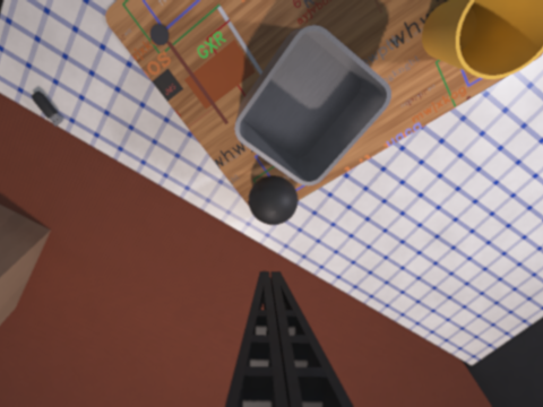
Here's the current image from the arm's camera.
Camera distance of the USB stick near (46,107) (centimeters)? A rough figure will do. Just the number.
40

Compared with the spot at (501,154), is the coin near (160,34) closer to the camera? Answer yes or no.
Yes

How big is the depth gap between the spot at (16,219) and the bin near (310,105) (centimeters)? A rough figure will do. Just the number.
87

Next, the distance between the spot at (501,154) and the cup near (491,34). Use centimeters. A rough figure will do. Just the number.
17

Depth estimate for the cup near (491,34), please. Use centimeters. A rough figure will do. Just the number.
38

